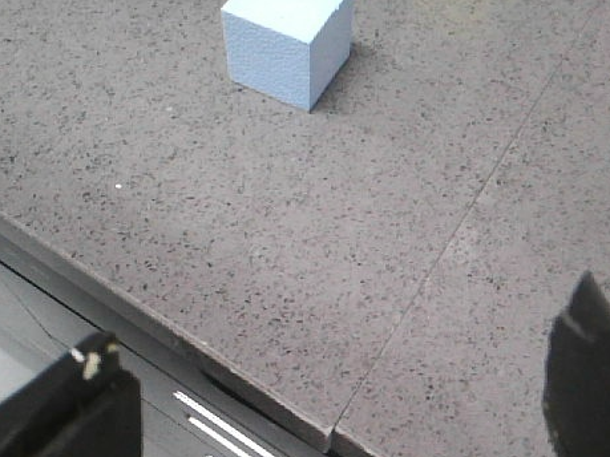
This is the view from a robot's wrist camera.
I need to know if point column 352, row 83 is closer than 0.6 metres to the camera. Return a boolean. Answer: True
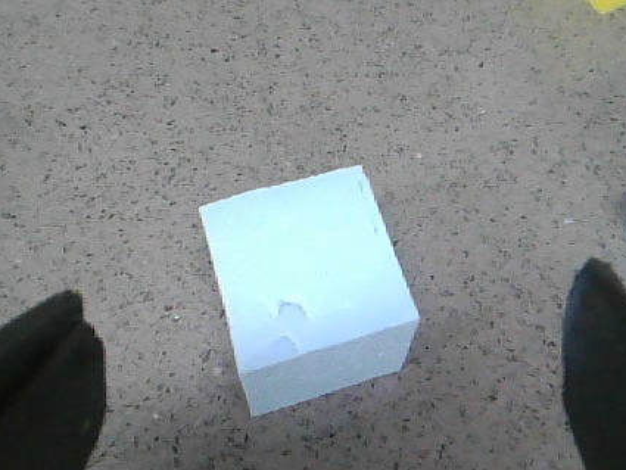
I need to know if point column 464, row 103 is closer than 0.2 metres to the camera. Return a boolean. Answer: False
